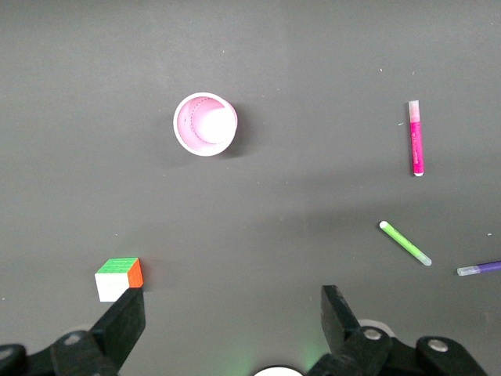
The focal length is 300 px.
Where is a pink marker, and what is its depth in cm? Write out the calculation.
Pixel: (418, 158)
Edges: (413, 101), (419, 175)
Size in pixels = √((419 − 413)² + (175 − 101)²) = 74 px
True size ≈ 13.0 cm
Depth = focal length × true size ÷ size in pixels = 300 × 13.0 ÷ 74 = 52.7 cm
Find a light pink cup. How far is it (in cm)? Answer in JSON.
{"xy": [204, 117], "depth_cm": 51.6}
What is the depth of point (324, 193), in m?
0.559
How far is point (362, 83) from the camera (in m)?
0.506
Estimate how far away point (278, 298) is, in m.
0.621
